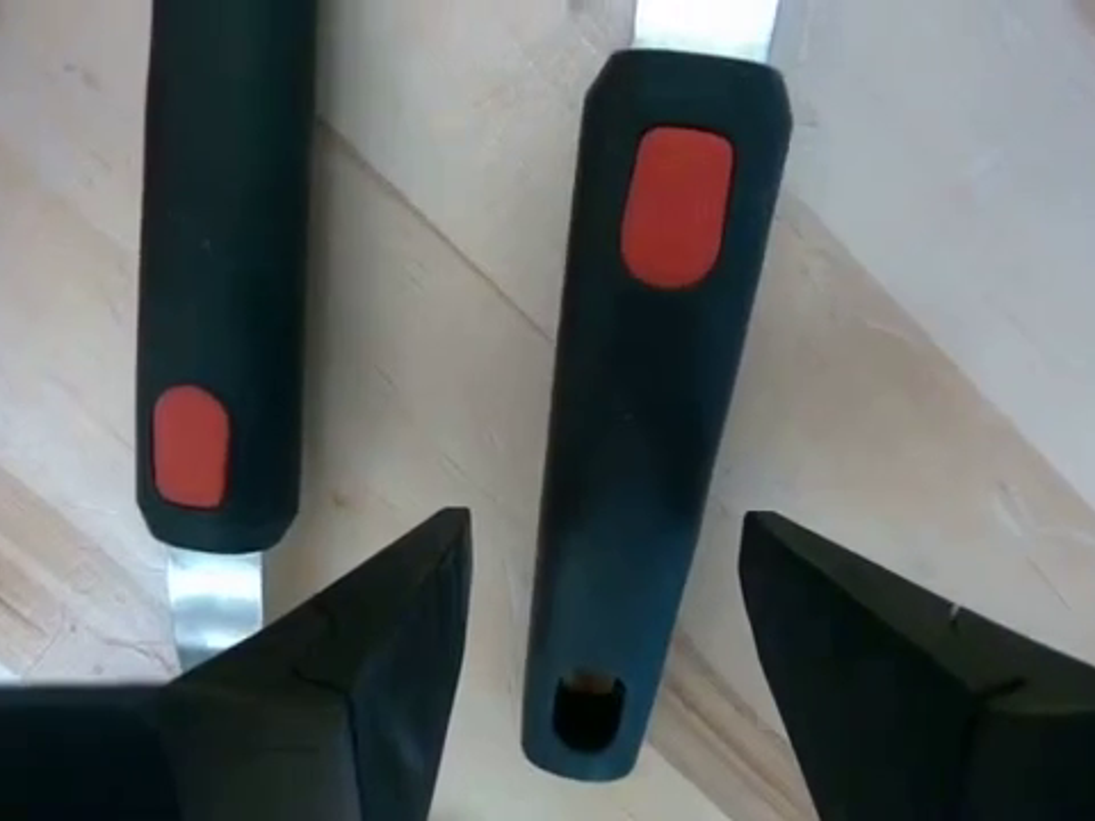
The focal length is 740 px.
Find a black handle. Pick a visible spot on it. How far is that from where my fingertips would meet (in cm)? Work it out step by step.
Where the fingertips would meet: at (611, 540), depth ≈ 10.9 cm
Black handle: at (687, 115), depth ≈ 9.0 cm
Ahead = object depth − fingertip depth = 9.0 − 10.9 = -1.9 cm
Right of the fingertips ≈ 0.8 cm
Down from the fingertips ≈ -5.5 cm
Total distance = √(ahead² + right² + down²) = √((-1.9)² + 0.8² + (-5.5)²) = 5.9 cm
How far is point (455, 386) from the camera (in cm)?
13.1
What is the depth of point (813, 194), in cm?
11.6
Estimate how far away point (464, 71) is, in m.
0.118
